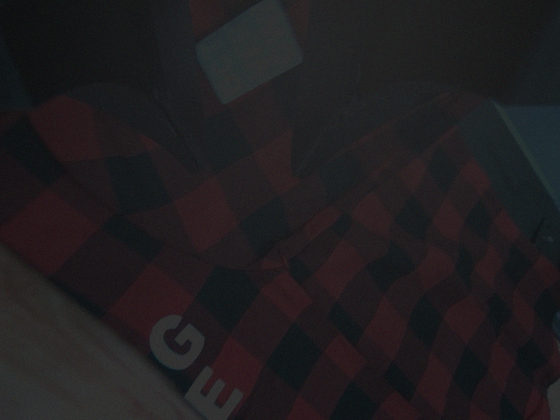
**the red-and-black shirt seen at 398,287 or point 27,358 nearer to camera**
point 27,358

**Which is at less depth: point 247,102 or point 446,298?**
point 247,102

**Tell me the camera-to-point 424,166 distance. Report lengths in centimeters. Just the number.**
41.4

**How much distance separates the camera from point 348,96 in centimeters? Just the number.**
7.4

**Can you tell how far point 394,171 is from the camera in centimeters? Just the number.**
38.6

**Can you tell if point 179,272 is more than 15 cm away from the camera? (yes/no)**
yes

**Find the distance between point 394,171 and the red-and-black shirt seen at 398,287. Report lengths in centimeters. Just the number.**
11.4

